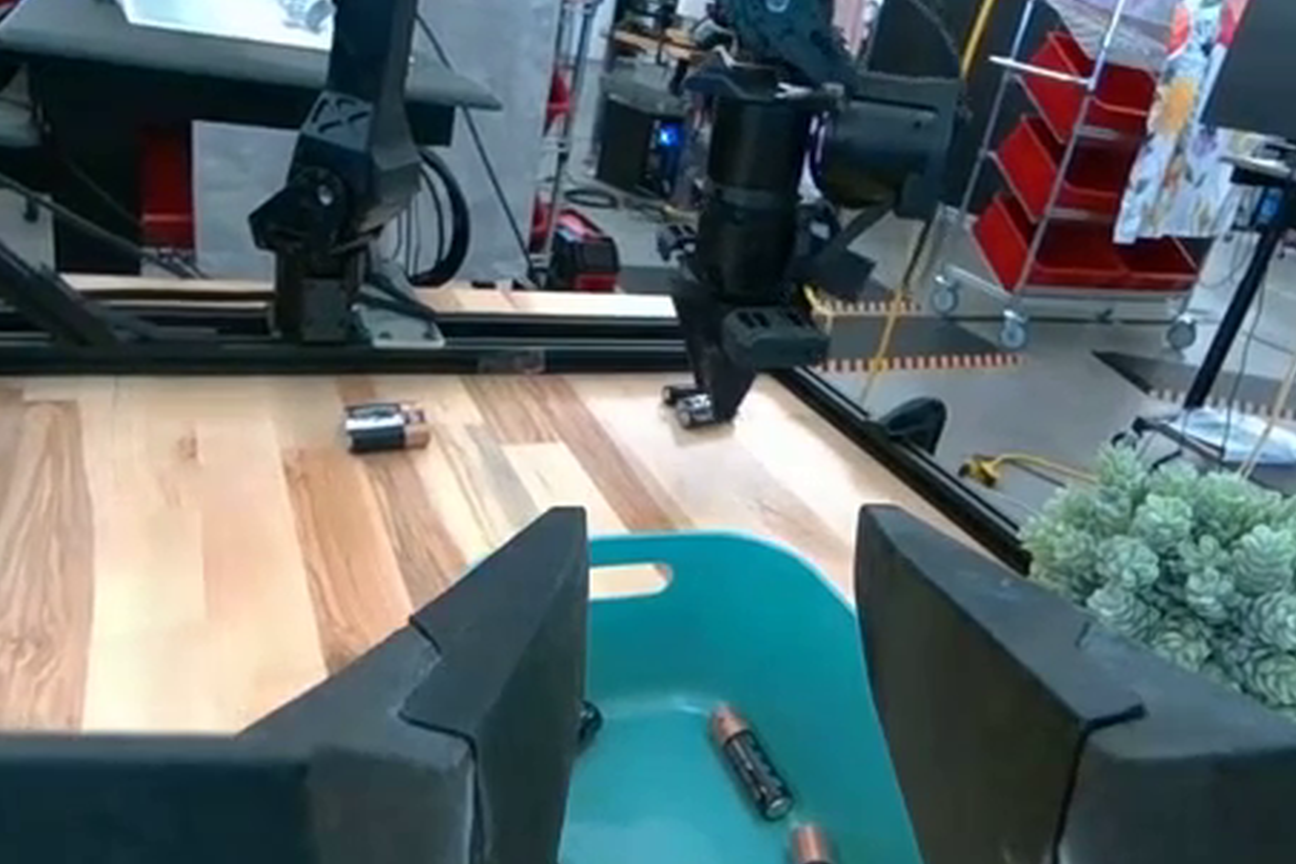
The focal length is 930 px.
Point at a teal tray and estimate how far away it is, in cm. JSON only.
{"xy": [739, 642], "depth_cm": 38.7}
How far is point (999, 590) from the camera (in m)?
0.08
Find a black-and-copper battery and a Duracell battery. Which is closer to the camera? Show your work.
Black-and-copper battery: at (381, 427), depth ≈ 54.8 cm
Duracell battery: at (739, 745), depth ≈ 36.8 cm
Compare the depths: 36.8 < 54.8
Closer to the camera: Duracell battery
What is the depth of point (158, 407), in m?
0.55
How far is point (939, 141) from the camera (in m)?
0.50
